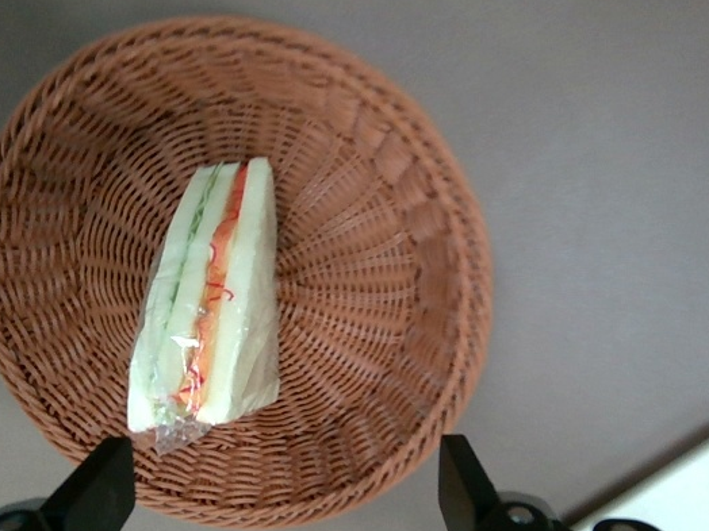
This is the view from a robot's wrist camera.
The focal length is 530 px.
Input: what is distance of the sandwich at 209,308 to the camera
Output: 9.5 inches
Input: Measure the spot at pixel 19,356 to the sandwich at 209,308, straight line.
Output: 6.1 inches
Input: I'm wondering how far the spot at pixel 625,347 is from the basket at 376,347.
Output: 6.3 inches
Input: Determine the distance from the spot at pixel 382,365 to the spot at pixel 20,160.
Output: 9.4 inches
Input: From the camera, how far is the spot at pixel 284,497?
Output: 12.6 inches
